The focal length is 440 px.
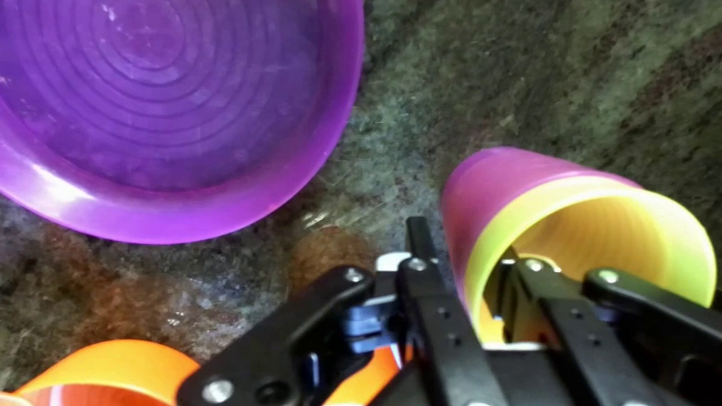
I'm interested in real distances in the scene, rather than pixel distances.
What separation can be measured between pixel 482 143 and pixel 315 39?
0.096m

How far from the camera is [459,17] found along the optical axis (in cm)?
20.1

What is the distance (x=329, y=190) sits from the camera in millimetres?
227

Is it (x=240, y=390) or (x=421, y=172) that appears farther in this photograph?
(x=421, y=172)

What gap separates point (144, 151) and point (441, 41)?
149mm

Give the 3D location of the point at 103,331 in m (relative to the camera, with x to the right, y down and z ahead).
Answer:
(-0.143, 0.071, 0.249)

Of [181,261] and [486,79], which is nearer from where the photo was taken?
[486,79]

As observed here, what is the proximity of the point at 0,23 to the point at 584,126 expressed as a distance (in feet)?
0.887

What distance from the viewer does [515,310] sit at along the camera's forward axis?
125 millimetres

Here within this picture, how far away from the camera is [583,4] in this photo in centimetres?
20.2

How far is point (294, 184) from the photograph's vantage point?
0.203m

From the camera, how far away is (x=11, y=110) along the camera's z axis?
202 mm

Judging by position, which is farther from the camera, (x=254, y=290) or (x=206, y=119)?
(x=254, y=290)

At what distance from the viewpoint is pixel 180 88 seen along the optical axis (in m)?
0.202

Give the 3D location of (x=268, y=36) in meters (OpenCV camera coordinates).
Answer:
(-0.041, -0.074, 0.197)

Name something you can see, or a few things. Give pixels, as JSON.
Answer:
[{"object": "green cup", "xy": [613, 243]}, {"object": "purple cup", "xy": [498, 177]}]

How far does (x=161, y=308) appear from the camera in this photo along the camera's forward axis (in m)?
0.246

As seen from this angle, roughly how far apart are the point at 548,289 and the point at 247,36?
16.1cm
